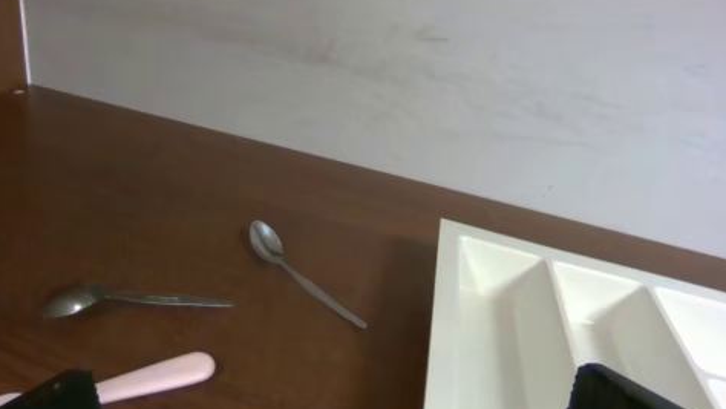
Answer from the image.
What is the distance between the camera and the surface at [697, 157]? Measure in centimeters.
54.2 centimeters
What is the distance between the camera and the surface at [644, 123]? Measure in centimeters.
54.0 centimeters
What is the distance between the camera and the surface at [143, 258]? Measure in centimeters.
39.3 centimeters
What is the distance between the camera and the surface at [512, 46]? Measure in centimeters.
53.7 centimeters
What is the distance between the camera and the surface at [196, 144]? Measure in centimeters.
60.1 centimeters
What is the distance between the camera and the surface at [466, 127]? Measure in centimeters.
58.4 centimeters
